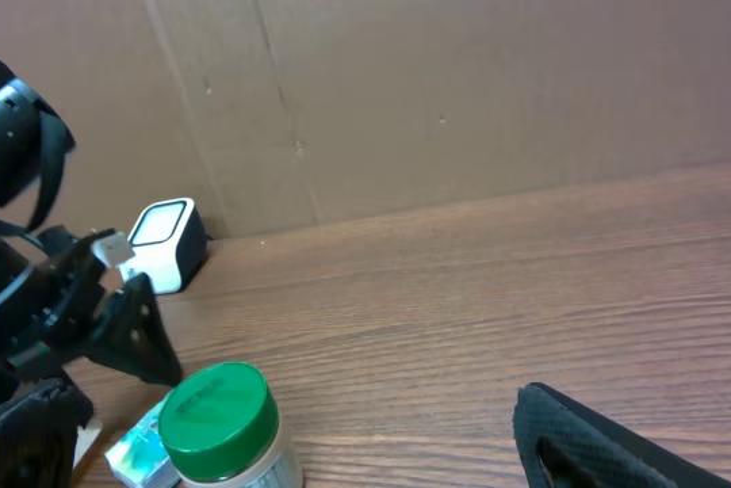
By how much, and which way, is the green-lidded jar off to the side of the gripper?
Left by 0.041 m

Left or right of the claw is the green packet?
Left

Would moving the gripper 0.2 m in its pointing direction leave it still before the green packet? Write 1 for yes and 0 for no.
0

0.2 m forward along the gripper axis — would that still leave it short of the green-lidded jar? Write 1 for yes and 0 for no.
0

